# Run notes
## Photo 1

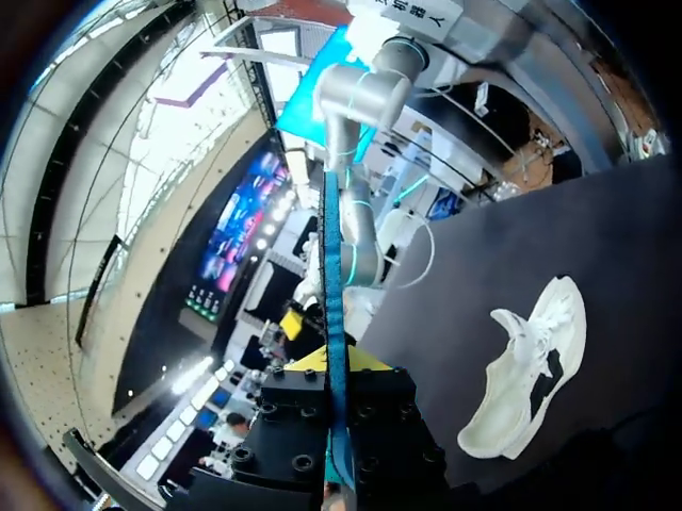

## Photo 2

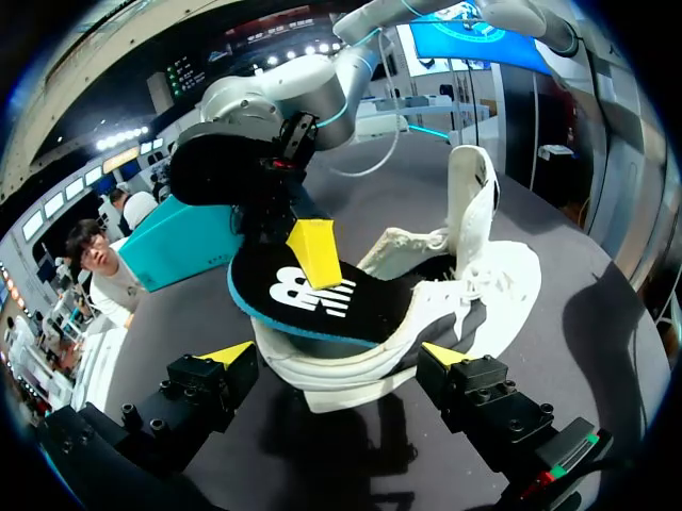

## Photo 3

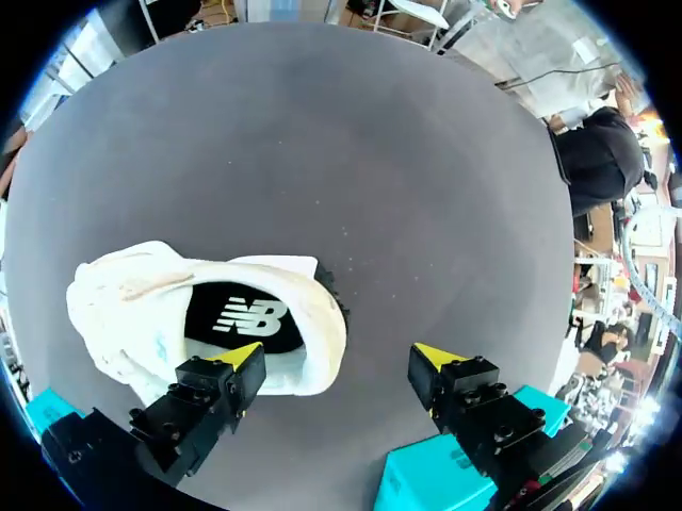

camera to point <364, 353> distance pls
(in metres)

0.22 meters.

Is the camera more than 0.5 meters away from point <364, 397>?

no

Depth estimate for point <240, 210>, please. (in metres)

Its depth is about 0.19 meters.

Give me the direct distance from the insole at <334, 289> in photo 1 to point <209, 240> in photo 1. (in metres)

My estimate is 6.97 meters.

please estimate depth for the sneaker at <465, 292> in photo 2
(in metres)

Close to 0.13 meters.

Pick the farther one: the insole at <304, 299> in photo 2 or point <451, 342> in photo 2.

I'd go with point <451, 342> in photo 2.

